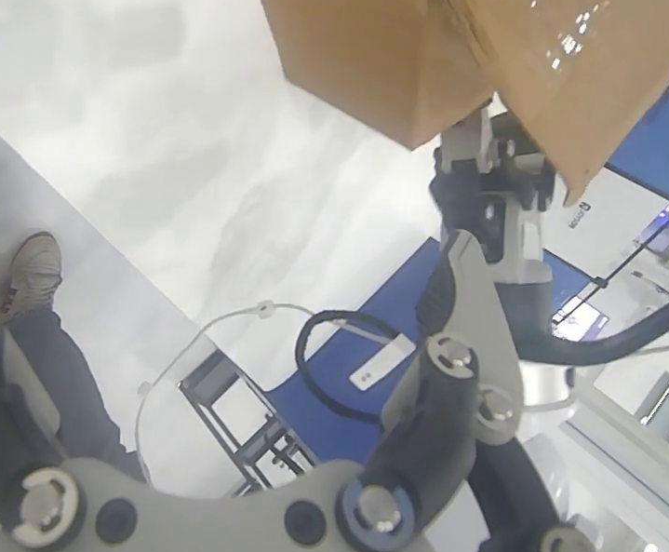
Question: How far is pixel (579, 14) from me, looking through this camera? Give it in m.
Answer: 0.157 metres

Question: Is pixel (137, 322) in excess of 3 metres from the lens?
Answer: nope

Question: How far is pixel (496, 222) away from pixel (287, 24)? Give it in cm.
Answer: 14.2 centimetres

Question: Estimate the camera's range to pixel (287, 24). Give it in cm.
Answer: 18.2 centimetres

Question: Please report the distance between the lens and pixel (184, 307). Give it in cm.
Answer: 30.9 centimetres

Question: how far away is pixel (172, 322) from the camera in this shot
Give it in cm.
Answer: 160.0 centimetres

